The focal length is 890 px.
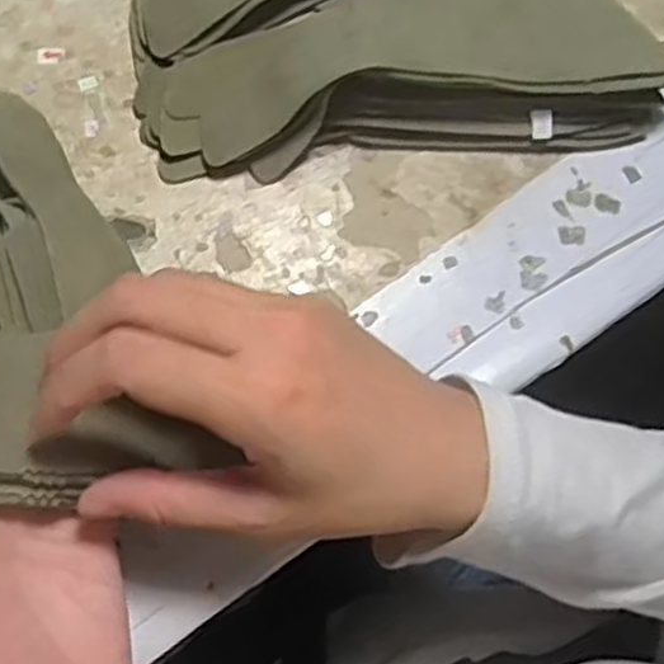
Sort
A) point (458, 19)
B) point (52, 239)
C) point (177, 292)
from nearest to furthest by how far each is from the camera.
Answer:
point (177, 292) < point (52, 239) < point (458, 19)

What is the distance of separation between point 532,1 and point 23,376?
9.22 inches

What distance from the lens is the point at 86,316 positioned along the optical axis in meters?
0.250

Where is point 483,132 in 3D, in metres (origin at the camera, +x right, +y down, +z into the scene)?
(0.059, -0.079, 0.359)

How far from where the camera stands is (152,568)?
12.50 inches

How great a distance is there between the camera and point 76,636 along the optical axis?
277 millimetres

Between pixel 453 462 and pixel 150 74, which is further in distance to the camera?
pixel 150 74

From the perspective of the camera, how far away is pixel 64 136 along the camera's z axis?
34.8 cm

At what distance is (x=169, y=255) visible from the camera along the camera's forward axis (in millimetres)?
342

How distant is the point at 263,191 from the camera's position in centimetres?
35.2

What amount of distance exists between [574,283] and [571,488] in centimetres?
10.2

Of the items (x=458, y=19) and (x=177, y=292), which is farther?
(x=458, y=19)

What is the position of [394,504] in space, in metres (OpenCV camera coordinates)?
(0.017, 0.050, 0.262)

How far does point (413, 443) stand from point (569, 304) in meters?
0.128

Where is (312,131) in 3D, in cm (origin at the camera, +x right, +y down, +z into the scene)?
(-0.8, -7.8, 34.2)

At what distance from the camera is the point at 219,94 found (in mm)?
340

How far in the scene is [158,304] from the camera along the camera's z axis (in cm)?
25.0

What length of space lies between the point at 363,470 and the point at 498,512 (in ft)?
0.165

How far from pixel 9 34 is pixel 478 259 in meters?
0.213

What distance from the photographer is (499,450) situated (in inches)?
11.00

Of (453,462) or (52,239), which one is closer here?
(453,462)

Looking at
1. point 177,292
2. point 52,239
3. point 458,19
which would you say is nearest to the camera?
point 177,292
